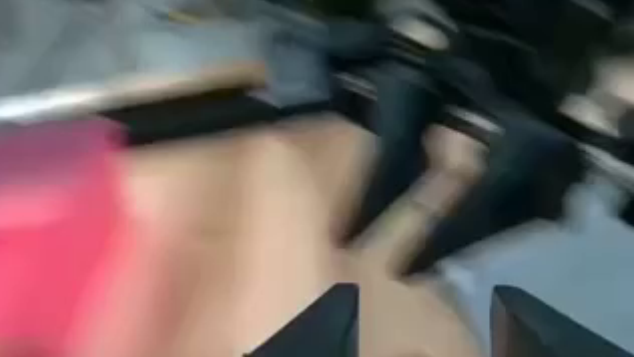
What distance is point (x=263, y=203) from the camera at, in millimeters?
~437 mm

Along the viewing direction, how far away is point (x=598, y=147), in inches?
~9.7 in

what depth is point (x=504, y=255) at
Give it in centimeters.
~33.8 cm

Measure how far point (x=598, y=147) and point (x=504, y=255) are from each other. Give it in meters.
~0.106 m

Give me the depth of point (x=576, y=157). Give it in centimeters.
~24.8 cm

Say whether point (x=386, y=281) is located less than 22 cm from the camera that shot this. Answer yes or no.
no

